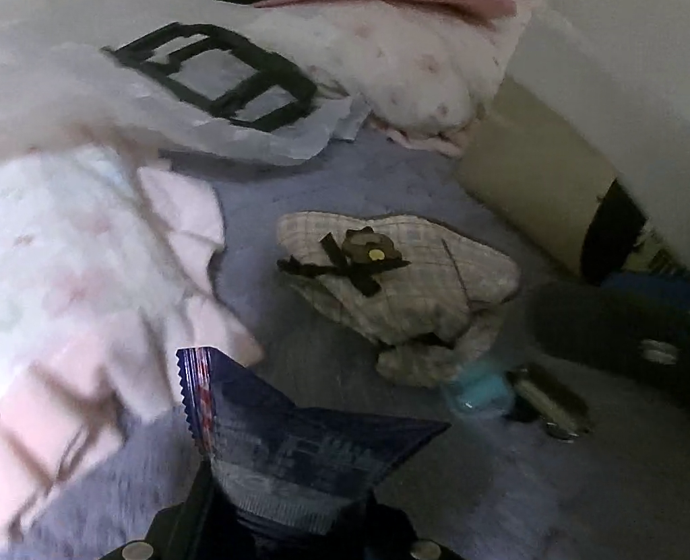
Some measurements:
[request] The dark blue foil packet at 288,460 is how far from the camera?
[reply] about 3.5 inches
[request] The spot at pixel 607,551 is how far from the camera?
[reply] about 5.5 inches
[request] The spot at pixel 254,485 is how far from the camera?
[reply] about 3.4 inches
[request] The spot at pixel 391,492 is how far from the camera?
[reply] about 6.0 inches
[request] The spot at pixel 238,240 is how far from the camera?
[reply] about 9.0 inches
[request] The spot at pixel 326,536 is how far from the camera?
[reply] about 3.1 inches
